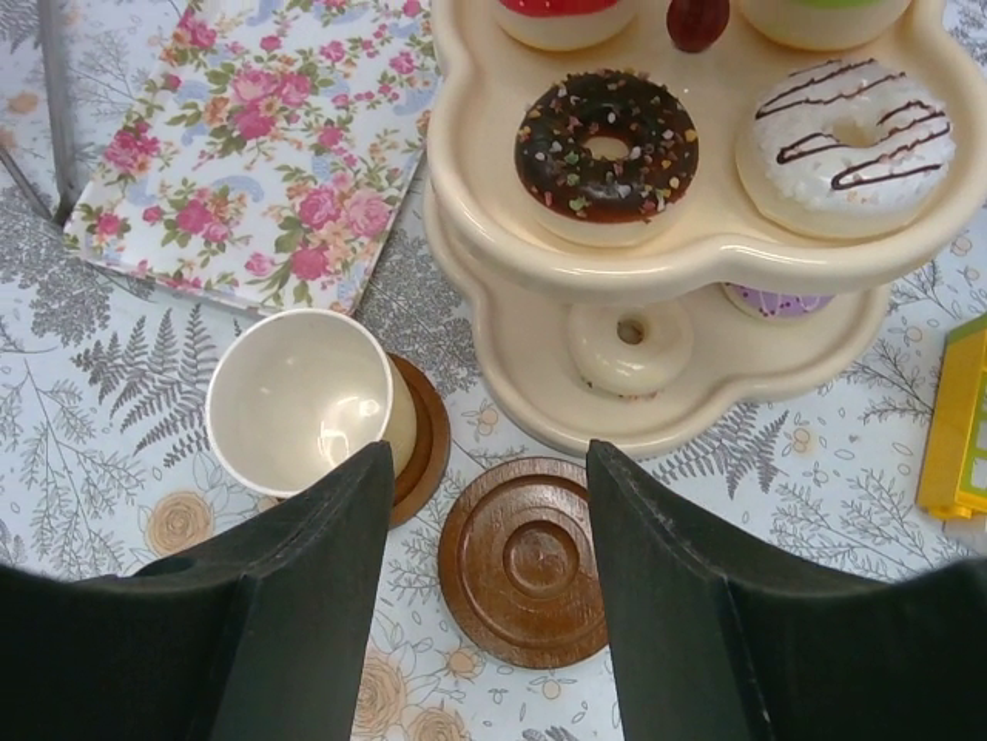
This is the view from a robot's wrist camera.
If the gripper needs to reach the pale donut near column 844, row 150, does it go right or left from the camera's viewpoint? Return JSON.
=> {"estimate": "right"}
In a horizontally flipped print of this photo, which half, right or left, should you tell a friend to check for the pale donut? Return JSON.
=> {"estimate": "left"}
